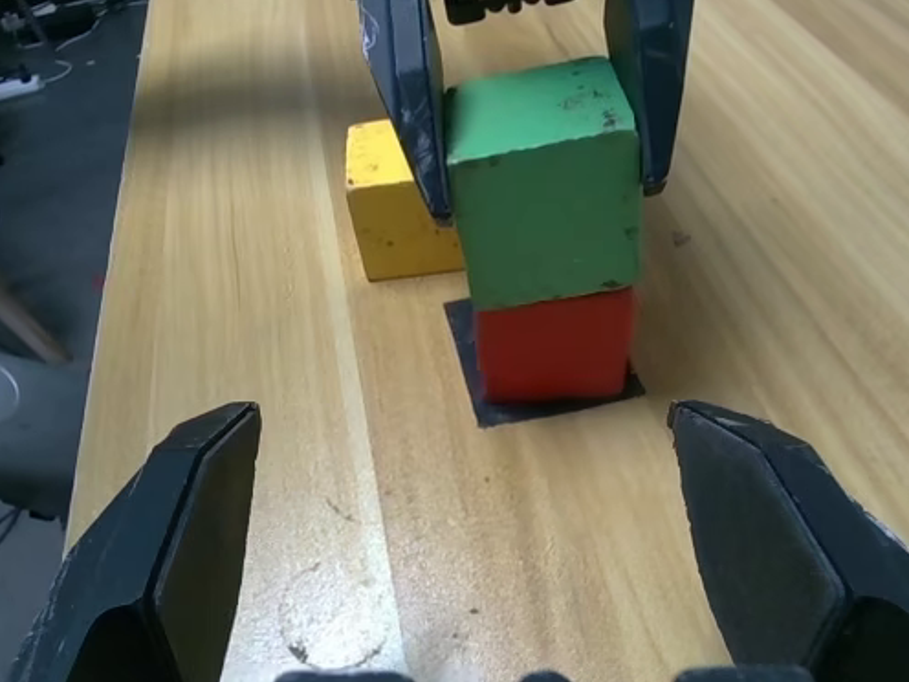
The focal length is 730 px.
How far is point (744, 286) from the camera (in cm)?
22.8
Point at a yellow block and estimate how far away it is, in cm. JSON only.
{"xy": [396, 206], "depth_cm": 23.2}
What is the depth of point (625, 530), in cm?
18.3
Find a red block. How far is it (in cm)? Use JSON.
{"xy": [558, 343], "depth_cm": 19.3}
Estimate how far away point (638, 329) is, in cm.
22.4
